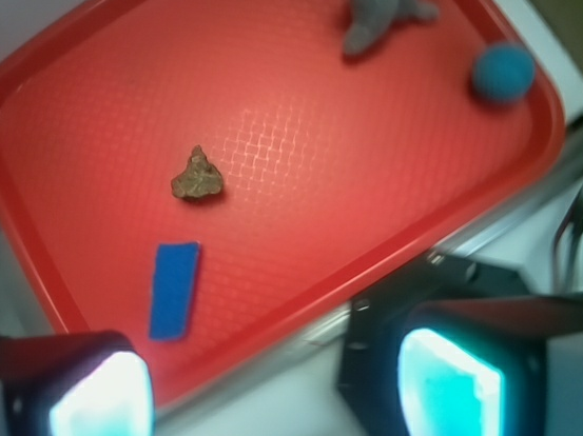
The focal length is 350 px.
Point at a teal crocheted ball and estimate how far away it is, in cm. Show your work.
Pixel: (504, 71)
Opposite edges: (471, 73), (535, 73)
Apparent size = 535 - 471 = 64 px
True size ≈ 4.3 cm
Depth = focal length × true size / apparent size = 350 × 4.3 / 64 = 23.5 cm
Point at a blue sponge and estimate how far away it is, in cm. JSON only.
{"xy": [174, 290], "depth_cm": 25.2}
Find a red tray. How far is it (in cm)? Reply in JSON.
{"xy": [85, 38], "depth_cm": 27.6}
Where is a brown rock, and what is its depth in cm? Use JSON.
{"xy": [199, 178], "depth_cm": 23.7}
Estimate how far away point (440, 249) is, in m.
0.242
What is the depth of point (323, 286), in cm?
24.9
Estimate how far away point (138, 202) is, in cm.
26.7
